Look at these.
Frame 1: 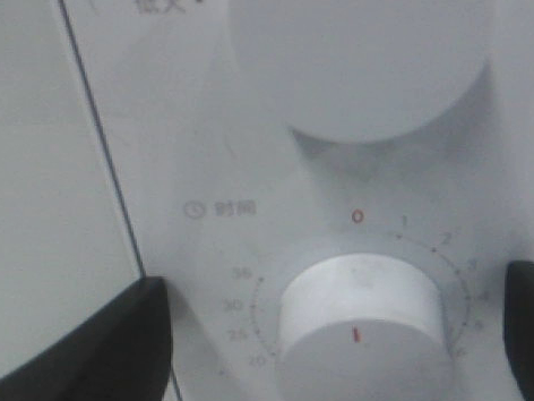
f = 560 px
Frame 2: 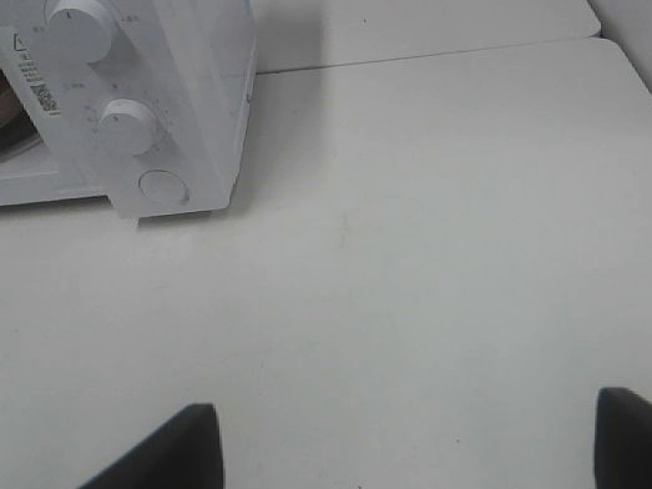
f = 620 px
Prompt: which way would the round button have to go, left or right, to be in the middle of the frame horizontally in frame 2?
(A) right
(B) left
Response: A

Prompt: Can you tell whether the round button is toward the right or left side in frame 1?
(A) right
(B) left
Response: A

